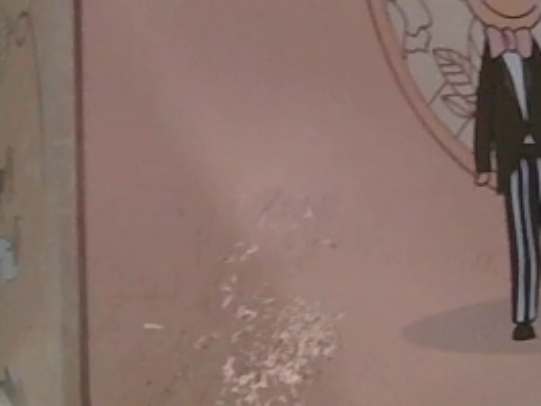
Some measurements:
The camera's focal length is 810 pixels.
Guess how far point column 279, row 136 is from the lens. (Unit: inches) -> About 5.8 in
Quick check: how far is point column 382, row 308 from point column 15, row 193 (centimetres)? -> About 8.1 cm
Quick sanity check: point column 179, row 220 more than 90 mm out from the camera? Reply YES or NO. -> YES
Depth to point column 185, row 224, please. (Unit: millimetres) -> About 137 mm
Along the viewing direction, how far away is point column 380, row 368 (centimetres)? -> About 15.1 cm
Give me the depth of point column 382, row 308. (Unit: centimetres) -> About 15.3 cm
